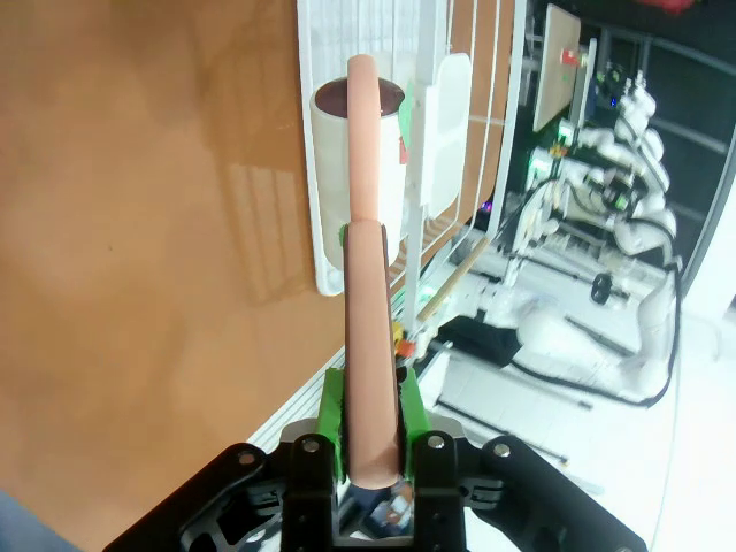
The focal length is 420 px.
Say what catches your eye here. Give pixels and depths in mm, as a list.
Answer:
- pink handle [370, 346]: 132 mm
- rack [460, 138]: 399 mm

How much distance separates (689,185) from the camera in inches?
143.05

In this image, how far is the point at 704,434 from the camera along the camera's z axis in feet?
8.917

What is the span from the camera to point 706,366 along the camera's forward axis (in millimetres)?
3252

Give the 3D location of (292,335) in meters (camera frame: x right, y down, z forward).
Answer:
(-0.095, 0.068, 0.528)

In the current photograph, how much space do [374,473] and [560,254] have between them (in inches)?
203.29

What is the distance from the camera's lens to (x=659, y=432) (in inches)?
113.09

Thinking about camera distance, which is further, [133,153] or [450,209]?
[450,209]

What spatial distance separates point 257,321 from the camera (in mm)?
457

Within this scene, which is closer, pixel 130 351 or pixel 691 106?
pixel 130 351

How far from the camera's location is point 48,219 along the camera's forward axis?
0.221 m

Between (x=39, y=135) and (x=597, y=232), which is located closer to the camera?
(x=39, y=135)

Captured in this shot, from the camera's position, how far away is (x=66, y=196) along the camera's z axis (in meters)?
0.228

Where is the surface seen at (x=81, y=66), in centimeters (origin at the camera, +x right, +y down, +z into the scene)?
(-18.7, -14.2, 20.0)

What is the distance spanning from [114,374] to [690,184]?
5.251m

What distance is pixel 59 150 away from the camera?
0.694 ft

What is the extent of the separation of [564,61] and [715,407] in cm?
350.6

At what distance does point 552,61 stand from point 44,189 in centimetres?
203.1
